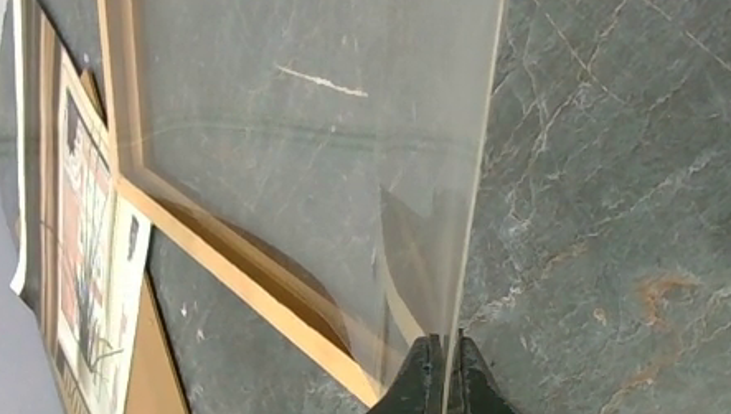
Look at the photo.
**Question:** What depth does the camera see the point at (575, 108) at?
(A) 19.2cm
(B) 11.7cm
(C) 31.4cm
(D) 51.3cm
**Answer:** A

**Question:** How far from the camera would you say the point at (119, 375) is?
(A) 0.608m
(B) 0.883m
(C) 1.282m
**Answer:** A

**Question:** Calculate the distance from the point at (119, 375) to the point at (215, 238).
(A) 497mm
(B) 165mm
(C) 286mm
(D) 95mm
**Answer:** C

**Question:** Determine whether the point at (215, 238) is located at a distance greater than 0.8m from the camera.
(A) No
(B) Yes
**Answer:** A

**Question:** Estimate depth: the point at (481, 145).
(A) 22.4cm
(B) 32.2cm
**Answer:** A

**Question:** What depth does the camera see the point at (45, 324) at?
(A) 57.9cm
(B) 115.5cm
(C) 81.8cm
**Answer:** C

